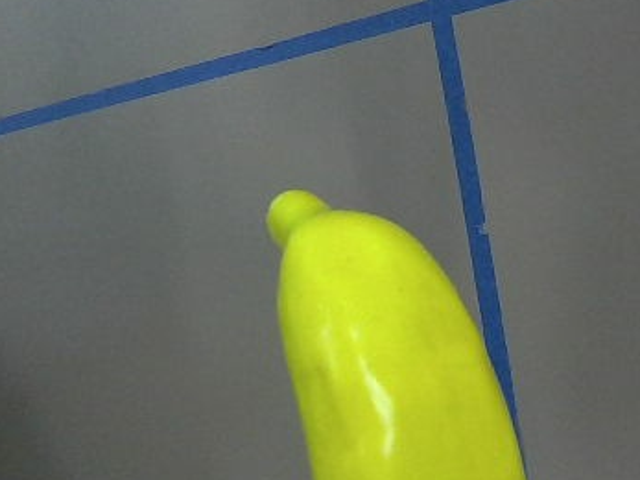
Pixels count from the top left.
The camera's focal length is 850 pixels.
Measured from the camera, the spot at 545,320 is 37.6 cm away.
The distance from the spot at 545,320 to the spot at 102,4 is 30.0 cm.
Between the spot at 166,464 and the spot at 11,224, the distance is 17.6 cm.
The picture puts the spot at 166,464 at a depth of 49.7 cm.
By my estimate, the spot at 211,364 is 47.3 cm from the camera.
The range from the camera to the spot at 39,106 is 51.7 cm.
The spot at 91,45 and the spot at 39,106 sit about 5.4 cm from each other.
